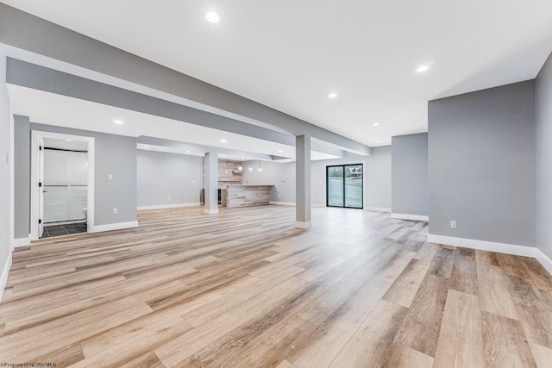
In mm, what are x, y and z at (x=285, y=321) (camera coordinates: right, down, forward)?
(69, 1042, 1671)

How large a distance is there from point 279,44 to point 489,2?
1.82m

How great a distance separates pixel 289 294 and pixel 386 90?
10.9ft

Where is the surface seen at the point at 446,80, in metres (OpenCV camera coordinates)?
(2.46, -1.49, 3.17)

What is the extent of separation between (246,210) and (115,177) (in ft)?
15.2

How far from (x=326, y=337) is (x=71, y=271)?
3.13 m

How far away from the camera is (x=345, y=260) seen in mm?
2980

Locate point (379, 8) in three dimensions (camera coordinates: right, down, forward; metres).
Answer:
(0.88, -1.50, 1.87)

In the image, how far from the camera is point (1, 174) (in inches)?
85.7

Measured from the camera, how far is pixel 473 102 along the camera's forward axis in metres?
3.57

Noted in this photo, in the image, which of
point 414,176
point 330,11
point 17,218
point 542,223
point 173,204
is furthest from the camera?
point 173,204

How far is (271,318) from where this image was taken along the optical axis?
1.71 metres

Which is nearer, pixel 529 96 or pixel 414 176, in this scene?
pixel 529 96

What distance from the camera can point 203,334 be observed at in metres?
1.52

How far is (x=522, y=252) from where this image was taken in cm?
319

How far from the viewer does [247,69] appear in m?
2.86

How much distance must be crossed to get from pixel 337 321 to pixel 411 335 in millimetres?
492

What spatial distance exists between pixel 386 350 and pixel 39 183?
6.46m

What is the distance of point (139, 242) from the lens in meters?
4.07

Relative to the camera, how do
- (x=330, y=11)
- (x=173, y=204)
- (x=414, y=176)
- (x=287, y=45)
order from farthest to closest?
(x=173, y=204)
(x=414, y=176)
(x=287, y=45)
(x=330, y=11)

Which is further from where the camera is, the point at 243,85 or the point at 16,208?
the point at 16,208

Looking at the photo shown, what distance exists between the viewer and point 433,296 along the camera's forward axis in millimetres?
2037

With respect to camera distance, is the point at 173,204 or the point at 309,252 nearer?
the point at 309,252
